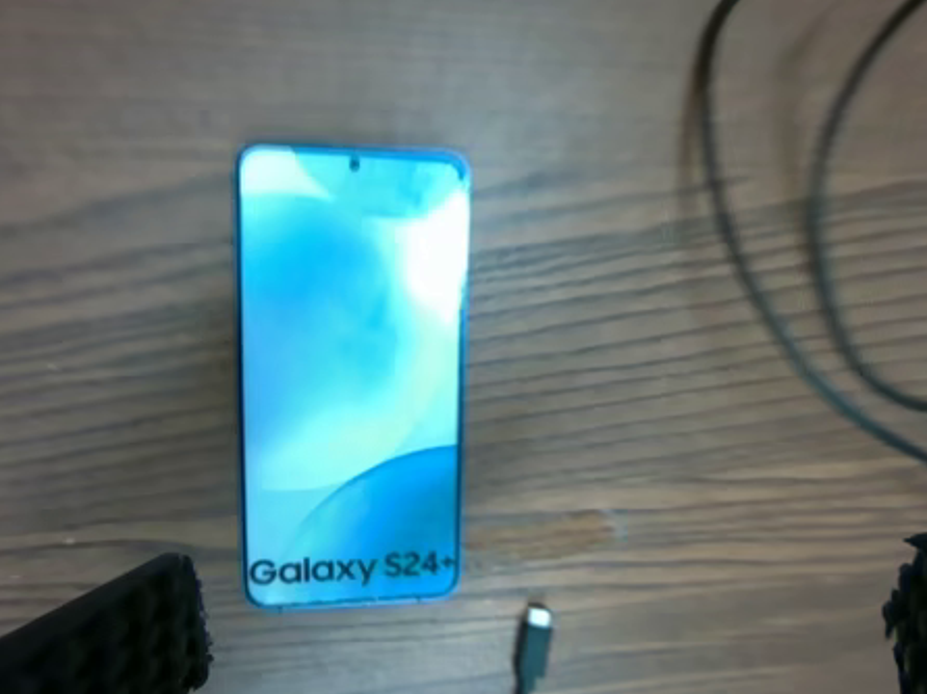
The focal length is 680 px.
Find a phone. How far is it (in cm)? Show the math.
Position in the image: (356, 372)
Endpoints: (354, 148), (354, 601)
Size in pixels = 601 - 148 = 453 px
Actual size ≈ 15.6 cm
Distance from the camera = focal length * actual size / size in pixels = 680 * 15.6 / 453 = 23.4 cm
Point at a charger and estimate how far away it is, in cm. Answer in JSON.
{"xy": [826, 287], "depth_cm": 27.7}
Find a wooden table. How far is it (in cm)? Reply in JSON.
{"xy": [50, 102], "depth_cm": 20.7}
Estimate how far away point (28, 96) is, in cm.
20.5
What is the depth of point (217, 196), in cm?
22.1
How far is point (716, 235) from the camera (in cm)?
26.3
